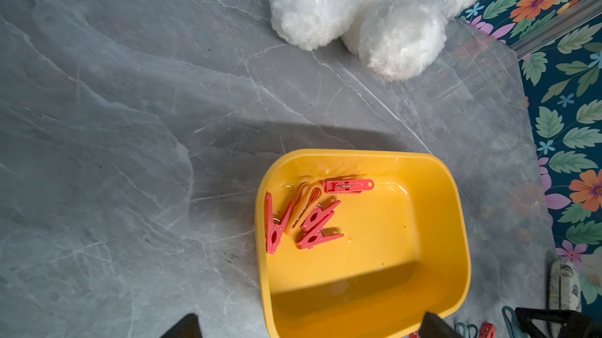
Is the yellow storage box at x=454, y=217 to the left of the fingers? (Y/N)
N
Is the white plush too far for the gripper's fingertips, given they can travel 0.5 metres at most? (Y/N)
N
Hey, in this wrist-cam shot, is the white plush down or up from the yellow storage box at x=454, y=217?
up
